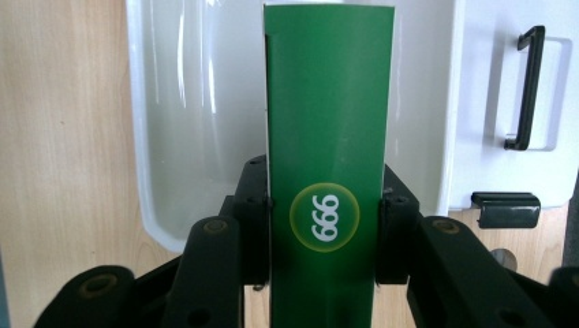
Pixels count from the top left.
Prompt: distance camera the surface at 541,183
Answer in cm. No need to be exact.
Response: about 30 centimetres

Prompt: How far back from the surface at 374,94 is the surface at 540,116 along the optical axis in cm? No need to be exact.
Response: about 23 centimetres

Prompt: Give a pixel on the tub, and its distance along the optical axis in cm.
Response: 176,137, 27 centimetres

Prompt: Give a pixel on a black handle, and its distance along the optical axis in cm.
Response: 529,88, 25 centimetres

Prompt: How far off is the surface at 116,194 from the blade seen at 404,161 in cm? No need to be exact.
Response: I'd need a view that shows the blade, and this one doesn't.

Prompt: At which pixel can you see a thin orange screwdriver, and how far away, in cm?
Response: This image doesn't seem to have a thin orange screwdriver in it.

